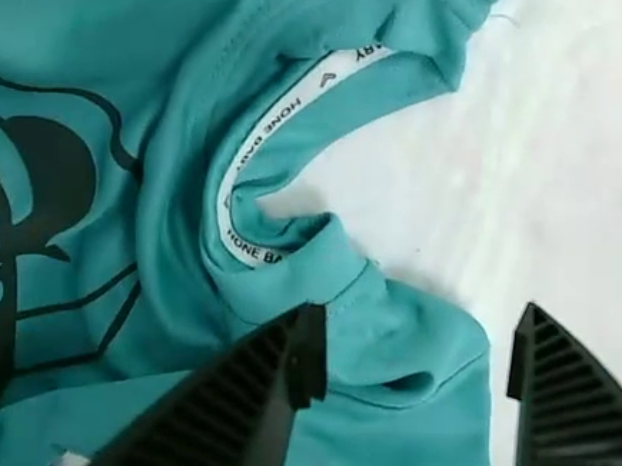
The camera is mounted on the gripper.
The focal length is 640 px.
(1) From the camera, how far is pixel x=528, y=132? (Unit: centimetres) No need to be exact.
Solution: 19 cm
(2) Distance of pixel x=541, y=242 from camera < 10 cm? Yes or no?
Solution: no
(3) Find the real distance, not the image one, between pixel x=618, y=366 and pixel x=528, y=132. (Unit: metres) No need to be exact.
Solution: 0.08 m
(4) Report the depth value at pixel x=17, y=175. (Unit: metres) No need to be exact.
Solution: 0.20 m
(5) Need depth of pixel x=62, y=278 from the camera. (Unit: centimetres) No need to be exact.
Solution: 22 cm
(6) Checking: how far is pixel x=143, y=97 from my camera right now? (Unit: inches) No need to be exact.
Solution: 7 in
